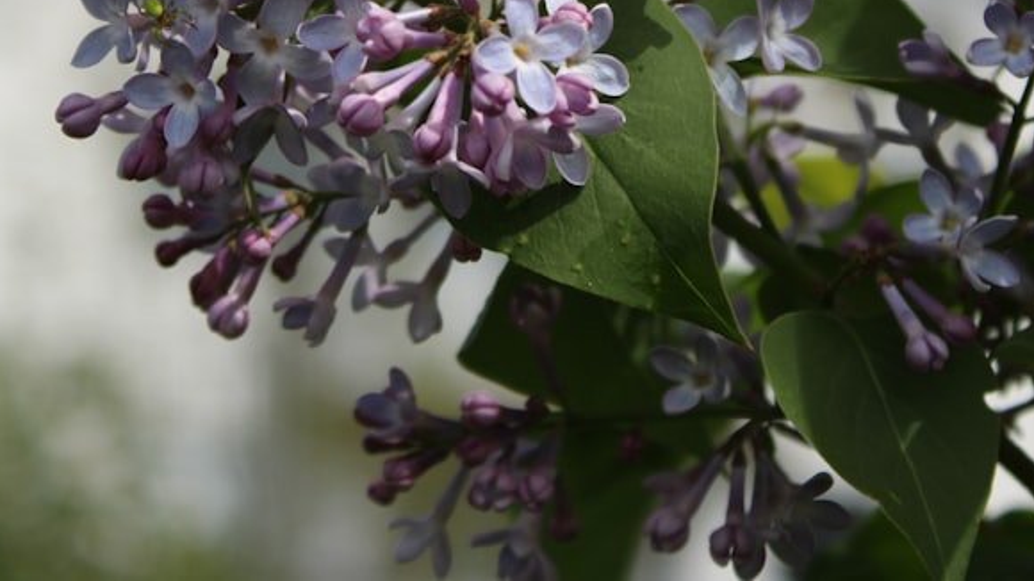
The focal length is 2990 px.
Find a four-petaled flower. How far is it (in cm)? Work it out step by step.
Position in the image: (963, 230)
Edge pixels: (919, 180), (1011, 284)
Span in the image = √((1011 - 919)² + (284 - 180)²) = 139 px
Physical span ≈ 1.9 cm
Depth = focal length × physical span / span in the image = 2990 × 1.9 / 139 = 40.9 cm
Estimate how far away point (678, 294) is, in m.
0.38
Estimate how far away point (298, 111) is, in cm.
39.5
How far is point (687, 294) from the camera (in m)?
0.38
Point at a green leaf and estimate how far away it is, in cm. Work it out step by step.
Position in the image: (633, 186)
Edge pixels: (605, 296), (672, 11)
Span in the image = √((672 - 605)² + (296 - 11)²) = 293 px
Physical span ≈ 3.8 cm
Depth = focal length × physical span / span in the image = 2990 × 3.8 / 293 = 38.8 cm
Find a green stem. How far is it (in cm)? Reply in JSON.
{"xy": [1013, 139], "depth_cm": 41.9}
